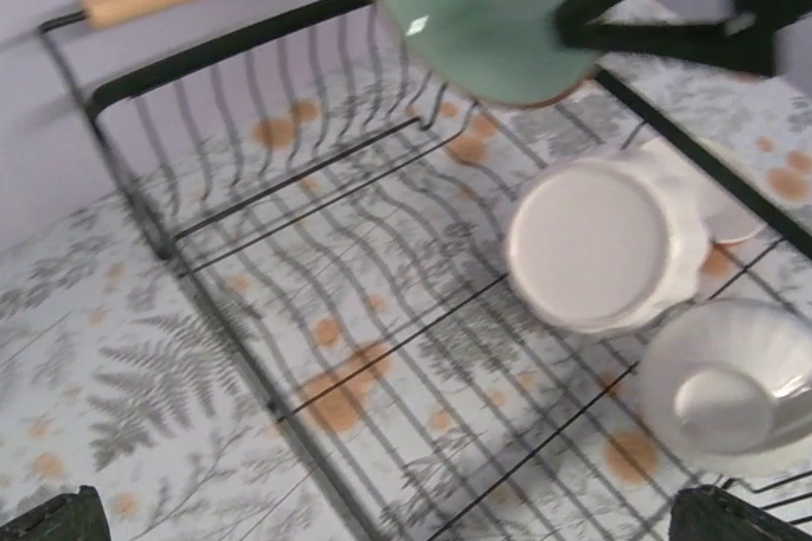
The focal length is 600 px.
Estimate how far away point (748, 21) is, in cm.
19.3
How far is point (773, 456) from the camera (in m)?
0.35
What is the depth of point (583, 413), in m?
0.45
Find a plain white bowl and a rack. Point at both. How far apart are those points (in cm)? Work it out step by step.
Plain white bowl: pixel (741, 374), depth ~ 34.7 cm
Rack: pixel (320, 212), depth ~ 51.8 cm
Gap in the image plane ~ 28.6 cm
Depth gap = 51.8 - 34.7 = 17.1 cm
Straight-line distance = sqrt(gap in the image plane**2 + depth gap**2) = sqrt(28.6**2 + 17.1**2) = 33.3 cm
